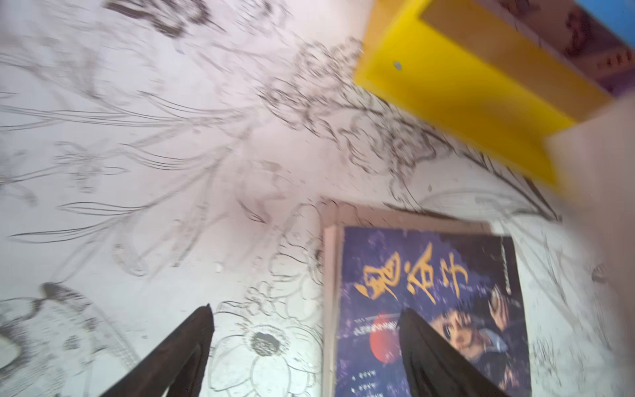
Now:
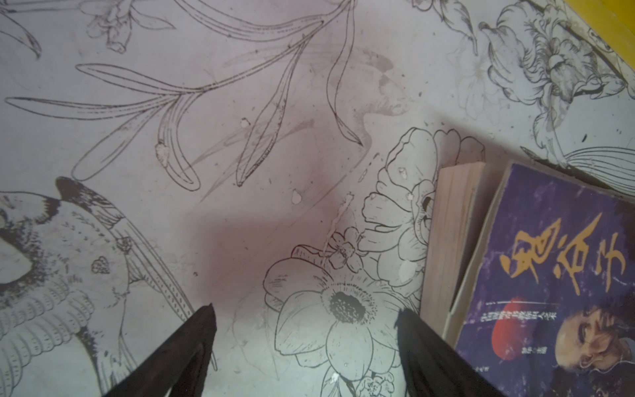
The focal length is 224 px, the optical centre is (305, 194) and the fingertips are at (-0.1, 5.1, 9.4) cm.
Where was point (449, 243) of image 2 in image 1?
[329, 282]
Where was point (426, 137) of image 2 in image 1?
[311, 209]
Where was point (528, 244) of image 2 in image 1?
[376, 273]
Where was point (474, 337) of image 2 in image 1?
[352, 348]
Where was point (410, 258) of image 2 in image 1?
[310, 297]
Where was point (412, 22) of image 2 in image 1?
[291, 137]
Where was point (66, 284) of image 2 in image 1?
[45, 361]
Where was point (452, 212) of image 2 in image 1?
[329, 259]
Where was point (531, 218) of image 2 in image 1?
[372, 256]
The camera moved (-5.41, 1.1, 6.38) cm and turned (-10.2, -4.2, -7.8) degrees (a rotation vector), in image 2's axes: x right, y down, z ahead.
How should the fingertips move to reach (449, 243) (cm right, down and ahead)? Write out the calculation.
In image 1: (329, 282)
Lens distortion: small
Without the rotation = (329, 282) rotated by (10.2, 4.2, 7.8) degrees = (335, 243)
Disparity in x = 335 − 449 = -114 px
Pixels from centre = 335 − 305 = 30 px
Depth = (focal length × move right − pixels from centre × move ahead) / disparity = (224 × (-5.41) − 30 × 6.38) / (-114) = (-1211.84 − 191.4) / (-114) = -1403.24 / (-114) = 12.3 cm
Right of the camera = (x − centre x) × depth / focal length = (449 − 305) × 12.3 / 224 = 7.9 cm
Down from the camera = (y − centre y) × depth / focal length = (243 − 194) × 12.3 / 224 = 2.7 cm
From the fingertips = (right, down, depth) − fingertips = (7.9, 2.7, 12.3) − (-0.1, 5.1, 9.4) = (8.0, -2.4, 2.9) cm
Between the fingers? no
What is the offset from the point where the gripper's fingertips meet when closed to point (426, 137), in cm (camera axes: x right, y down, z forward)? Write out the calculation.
In image 1: (311, 209)
Lens distortion: small
Without the rotation = (311, 209) rotated by (10.2, 4.2, 7.8) degrees = (328, 171)
Disparity in x = 328 − 426 = -98 px
Pixels from centre = 328 − 305 = 23 px
Depth = (focal length × move right − pixels from centre × move ahead) / disparity = (224 × (-5.41) − 23 × 6.38) / (-98) = (-1211.84 − 146.74) / (-98) = -1358.58 / (-98) = 13.9 cm
Right of the camera ≈ 7.6 cm
Down from the camera ≈ -3.3 cm
From the fingertips = (right, down, depth) − fingertips = (7.6, -3.3, 13.9) − (-0.1, 5.1, 9.4) = (7.7, -8.4, 4.5) cm
Between the fingers? no
